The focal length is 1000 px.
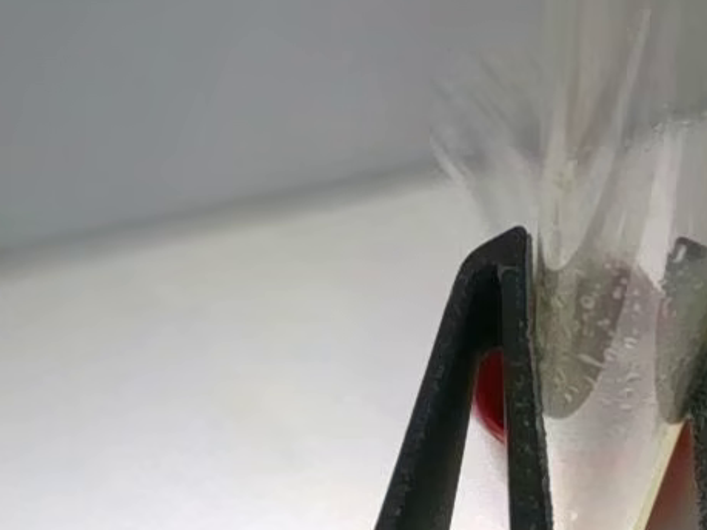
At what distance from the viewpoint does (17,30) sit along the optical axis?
18.11 inches

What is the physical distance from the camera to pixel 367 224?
1.731ft

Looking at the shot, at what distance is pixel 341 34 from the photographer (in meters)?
0.460

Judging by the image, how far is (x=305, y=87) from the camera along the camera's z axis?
0.484m

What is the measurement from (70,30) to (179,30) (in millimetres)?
46

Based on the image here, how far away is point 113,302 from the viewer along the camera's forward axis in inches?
21.67

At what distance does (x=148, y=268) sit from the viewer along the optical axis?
21.94 inches

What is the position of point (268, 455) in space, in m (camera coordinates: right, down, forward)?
(-0.036, 0.087, 0.460)

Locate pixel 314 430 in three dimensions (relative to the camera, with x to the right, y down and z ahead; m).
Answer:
(-0.016, 0.076, 0.461)

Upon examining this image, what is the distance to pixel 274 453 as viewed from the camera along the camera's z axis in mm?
459

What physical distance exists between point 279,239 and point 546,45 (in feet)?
0.573

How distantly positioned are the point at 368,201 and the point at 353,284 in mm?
54

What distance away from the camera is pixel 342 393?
0.468 m

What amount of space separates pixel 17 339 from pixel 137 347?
0.072 metres

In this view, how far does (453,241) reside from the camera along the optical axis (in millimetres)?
503

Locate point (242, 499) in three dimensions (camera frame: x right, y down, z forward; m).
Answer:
(-0.047, 0.104, 0.449)
